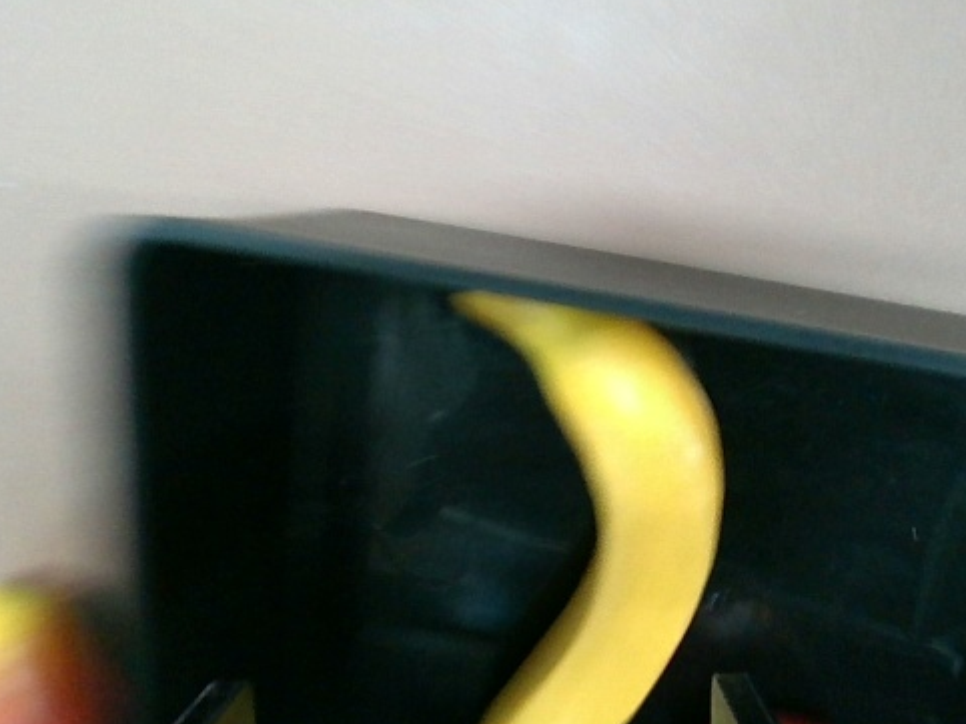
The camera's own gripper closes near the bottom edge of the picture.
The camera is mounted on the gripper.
- Q: fingertip offset to the banana located at (x=626, y=402) in gripper frame in cm? Roughly is fine. Say it as you would aloud.
- right by three centimetres; up by six centimetres; forward by three centimetres
- Estimate how far the apple located at (x=3, y=684) sits to the left or right of the gripper tips. Measure in cm. Roughly is fine. Say it as you would aloud.
- left by eighteen centimetres
- What's the approach distance from the fingertips to the apple located at (x=3, y=684) in cm? Roughly is fine. Say it as you would aloud.
- ten centimetres
